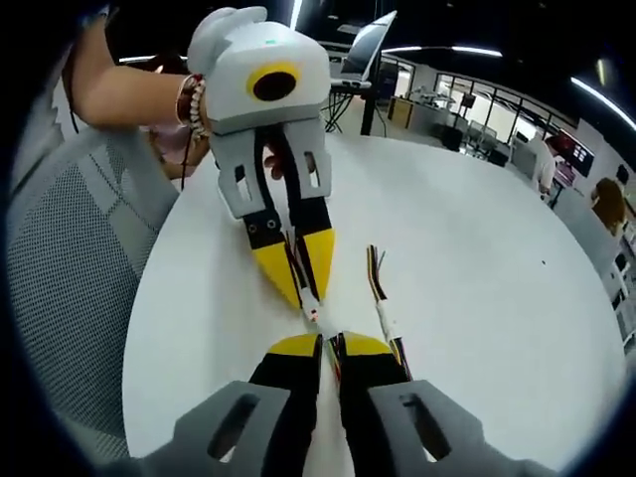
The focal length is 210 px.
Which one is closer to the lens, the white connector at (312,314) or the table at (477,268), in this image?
That's the white connector.
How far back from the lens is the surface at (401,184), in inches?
Looks like 13.1 in.
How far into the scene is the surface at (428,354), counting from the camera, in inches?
About 5.4 in from the camera.
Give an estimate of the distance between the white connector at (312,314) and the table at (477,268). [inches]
approx 8.1 in
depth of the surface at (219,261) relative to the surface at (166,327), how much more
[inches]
By about 2.2 in.
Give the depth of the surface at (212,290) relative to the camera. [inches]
I'd say 6.2 in.
